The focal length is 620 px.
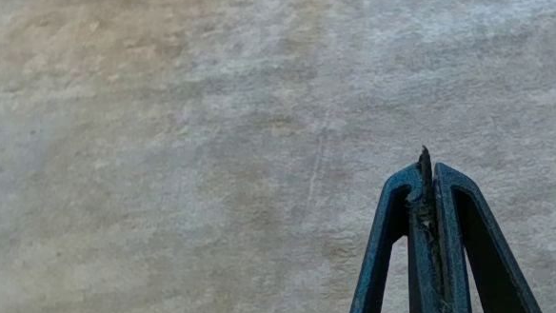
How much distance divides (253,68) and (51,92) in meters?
0.340

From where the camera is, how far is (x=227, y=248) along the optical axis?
0.849 m

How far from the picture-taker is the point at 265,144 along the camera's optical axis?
94.0cm

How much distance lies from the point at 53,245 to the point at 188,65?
1.182 feet

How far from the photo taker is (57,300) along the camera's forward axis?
0.861 metres

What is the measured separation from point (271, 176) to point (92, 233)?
26.3 cm

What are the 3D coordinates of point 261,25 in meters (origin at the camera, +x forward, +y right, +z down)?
(1.100, -0.024, -0.222)

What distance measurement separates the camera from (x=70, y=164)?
100.0 cm

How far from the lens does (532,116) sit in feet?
2.839

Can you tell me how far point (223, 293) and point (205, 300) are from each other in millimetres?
25

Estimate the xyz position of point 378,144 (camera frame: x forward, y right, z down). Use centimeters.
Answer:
(89.4, 14.7, -1.8)

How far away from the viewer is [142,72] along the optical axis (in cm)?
108.9

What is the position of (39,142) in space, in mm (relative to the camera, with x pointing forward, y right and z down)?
(1042, -367, -19)

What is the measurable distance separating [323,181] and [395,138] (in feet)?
0.409

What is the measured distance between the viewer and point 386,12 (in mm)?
1055

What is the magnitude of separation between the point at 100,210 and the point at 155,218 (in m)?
0.088

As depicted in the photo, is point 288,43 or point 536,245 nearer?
point 536,245

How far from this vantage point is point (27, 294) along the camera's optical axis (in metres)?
0.878

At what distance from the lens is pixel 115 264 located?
2.871ft
